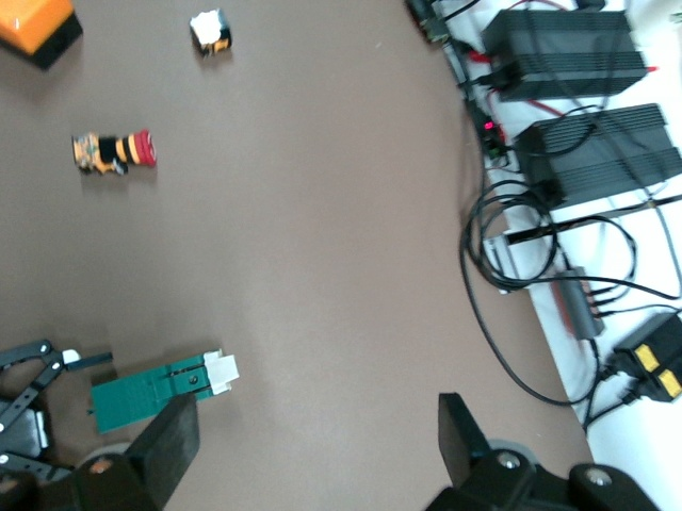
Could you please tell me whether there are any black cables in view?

Yes, there are several black cables on the right side.

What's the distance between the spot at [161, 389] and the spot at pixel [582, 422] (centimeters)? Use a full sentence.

Between the spot at [161, 389] and the spot at pixel [582, 422], the distance is 51.5 centimeters.

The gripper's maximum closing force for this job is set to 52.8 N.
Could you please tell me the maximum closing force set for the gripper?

The maximum closing force is set to 52.8 N.

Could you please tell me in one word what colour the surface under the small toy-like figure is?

Brown.

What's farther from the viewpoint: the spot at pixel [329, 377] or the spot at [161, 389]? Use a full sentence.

Of the spot at pixel [329, 377] and the spot at [161, 389], the one with the larger depth is the spot at pixel [329, 377].

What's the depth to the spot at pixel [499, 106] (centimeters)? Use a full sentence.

Along the camera's viewing axis, the spot at pixel [499, 106] is 60.7 centimeters out.

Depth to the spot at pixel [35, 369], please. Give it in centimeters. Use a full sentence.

Seen from the camera, the spot at pixel [35, 369] lies at a depth of 39.3 centimeters.

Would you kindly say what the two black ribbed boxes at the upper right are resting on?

The two black ribbed boxes are resting on a white surface.

